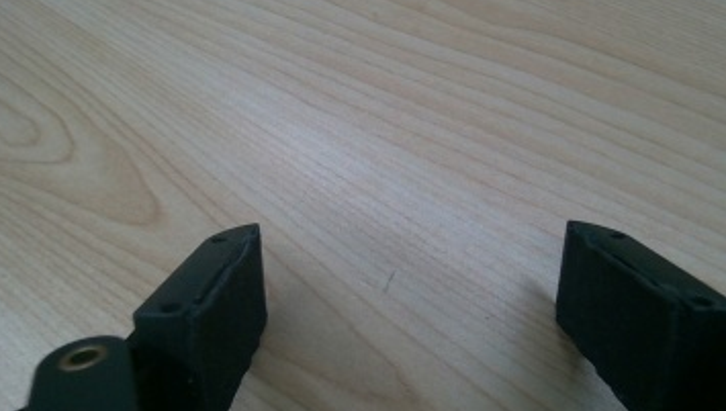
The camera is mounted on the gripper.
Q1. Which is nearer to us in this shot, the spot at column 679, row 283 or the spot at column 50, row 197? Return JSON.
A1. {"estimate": "spot at column 679, row 283"}

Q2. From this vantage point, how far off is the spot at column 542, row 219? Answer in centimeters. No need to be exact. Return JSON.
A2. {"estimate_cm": 12}

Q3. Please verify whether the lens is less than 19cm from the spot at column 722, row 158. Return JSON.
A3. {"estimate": true}

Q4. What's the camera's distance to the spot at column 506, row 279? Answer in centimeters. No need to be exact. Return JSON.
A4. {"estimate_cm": 11}

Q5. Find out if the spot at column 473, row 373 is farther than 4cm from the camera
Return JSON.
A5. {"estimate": true}

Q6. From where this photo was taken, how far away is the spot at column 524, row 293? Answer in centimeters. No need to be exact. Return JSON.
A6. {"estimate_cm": 11}

